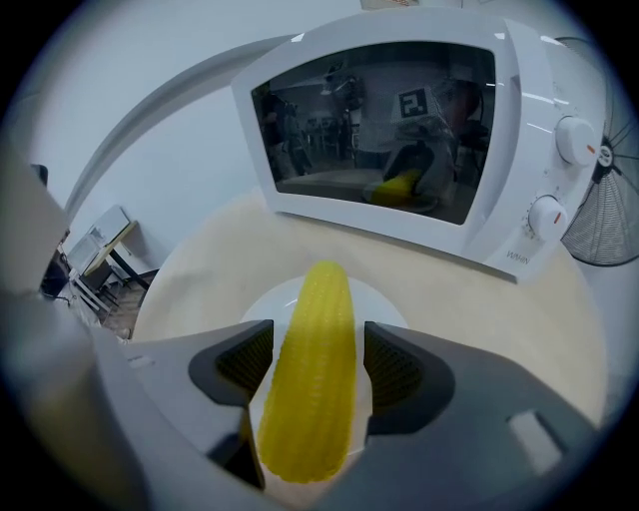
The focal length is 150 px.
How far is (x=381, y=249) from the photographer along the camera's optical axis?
0.192 meters

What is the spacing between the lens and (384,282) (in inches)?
6.12

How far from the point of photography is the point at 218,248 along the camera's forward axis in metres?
0.252

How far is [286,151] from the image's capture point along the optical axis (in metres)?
0.192

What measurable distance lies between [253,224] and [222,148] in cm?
75.3

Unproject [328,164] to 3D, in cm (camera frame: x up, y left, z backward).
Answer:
(11.0, -1.2, -17.5)

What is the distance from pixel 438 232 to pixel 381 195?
0.256 feet

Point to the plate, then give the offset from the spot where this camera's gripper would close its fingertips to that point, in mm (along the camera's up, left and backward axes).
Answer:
[383, 298], offset (8, -68, -26)

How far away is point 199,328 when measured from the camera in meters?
0.138

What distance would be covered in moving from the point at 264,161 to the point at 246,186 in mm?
766

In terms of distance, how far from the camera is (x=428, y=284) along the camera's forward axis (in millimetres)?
143

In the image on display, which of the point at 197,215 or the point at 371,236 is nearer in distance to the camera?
the point at 371,236

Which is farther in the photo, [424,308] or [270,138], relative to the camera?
[270,138]

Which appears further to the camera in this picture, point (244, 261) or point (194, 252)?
point (194, 252)

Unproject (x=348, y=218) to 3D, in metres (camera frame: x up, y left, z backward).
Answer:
(0.047, -0.042, -0.208)

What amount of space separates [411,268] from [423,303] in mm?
46

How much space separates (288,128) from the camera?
0.541ft

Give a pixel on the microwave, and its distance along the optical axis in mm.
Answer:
(400, 131), 110 mm

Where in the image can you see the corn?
(314,339)

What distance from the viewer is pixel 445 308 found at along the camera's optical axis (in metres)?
0.120
